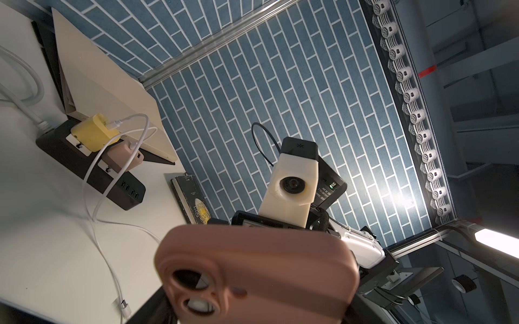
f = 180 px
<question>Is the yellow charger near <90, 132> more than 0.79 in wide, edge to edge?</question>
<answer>Yes</answer>
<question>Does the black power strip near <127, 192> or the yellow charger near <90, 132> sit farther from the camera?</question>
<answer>The black power strip</answer>
